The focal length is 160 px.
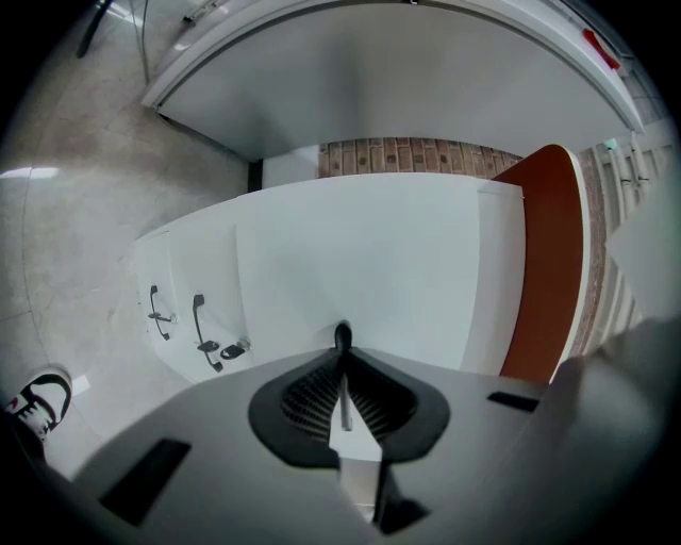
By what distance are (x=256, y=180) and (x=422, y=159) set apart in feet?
2.335

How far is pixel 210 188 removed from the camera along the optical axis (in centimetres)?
44.8

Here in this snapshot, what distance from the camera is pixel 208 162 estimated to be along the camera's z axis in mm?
411

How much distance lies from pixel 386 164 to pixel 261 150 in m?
0.514

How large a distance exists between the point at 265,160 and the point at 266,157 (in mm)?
20

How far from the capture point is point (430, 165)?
0.523 metres

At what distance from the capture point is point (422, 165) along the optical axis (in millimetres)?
530

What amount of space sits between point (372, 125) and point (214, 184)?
23.65 inches

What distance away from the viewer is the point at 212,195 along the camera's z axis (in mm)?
463

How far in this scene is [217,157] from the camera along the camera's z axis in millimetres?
443

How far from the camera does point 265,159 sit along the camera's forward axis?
0.590m

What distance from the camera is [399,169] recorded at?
0.552 meters

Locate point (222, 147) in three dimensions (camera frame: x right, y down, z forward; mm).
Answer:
(-462, -491, 451)

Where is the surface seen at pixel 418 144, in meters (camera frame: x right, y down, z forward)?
(0.320, -0.523, 0.515)

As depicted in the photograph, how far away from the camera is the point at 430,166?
1.719 ft

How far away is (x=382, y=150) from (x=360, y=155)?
3.70 inches

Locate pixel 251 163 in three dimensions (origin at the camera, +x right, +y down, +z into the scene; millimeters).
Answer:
(-412, -506, 607)
